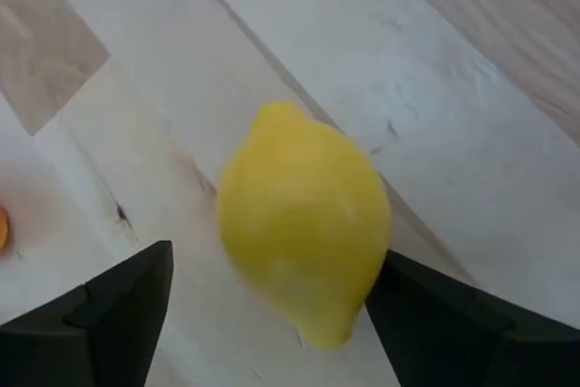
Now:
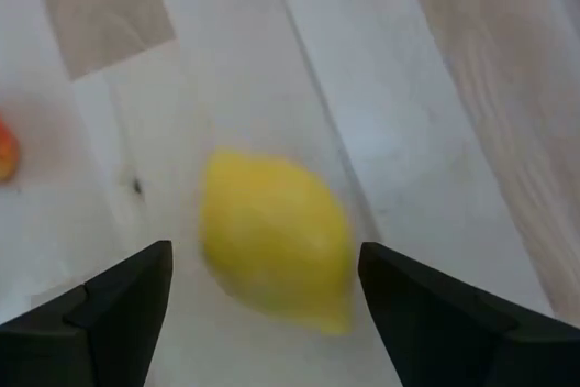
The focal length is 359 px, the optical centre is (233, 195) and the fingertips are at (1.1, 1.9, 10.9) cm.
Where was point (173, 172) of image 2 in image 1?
[149, 187]
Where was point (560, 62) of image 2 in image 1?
out of view
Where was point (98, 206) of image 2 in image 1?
[92, 246]
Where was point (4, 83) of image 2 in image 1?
out of view
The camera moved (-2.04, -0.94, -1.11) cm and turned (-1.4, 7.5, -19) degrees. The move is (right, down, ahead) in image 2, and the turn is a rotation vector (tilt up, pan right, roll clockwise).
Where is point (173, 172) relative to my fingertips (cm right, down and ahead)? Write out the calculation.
Match in image 1: (149, 187)
Lens distortion: small
Corrected for the turn = (149, 187) rotated by (1.4, -7.5, 19) degrees = (107, 142)
Parallax in x = 107 - 173 = -66 px
Pixels from centre = 107 - 233 = -126 px
Depth = (focal length * move right - pixels from centre * move ahead) / parallax = (359 * (-2.04) - (-126) * (-1.11)) / (-66) = (-732.36 - 139.86) / (-66) = -872.22 / (-66) = 13.2 cm
Right of the camera = (x - centre x) * depth / focal length = (173 - 233) * 13.2 / 359 = -2.2 cm
Down from the camera = (y - centre y) * depth / focal length = (172 - 195) * 13.2 / 359 = -0.8 cm
From the fingertips = (right, down, depth) - fingertips = (-2.2, -0.8, 13.2) - (1.1, 1.9, 10.9) = (-3.3, -2.7, 2.3) cm
Between the fingers? no
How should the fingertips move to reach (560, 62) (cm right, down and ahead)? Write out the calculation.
Match in image 1: out of view, so can't triangulate
Depth by eye ~ 12.3 cm
Right of the camera = (x - centre x) * depth / focal length = (560 - 233) * 12.3 / 359 = 11.2 cm
Down from the camera = (y - centre y) * depth / focal length = (62 - 195) * 12.3 / 359 = -4.6 cm
From the fingertips = (right, down, depth) - fingertips = (11.2, -4.6, 12.3) - (1.1, 1.9, 10.9) = (10.1, -6.5, 1.4) cm
Between the fingers? no
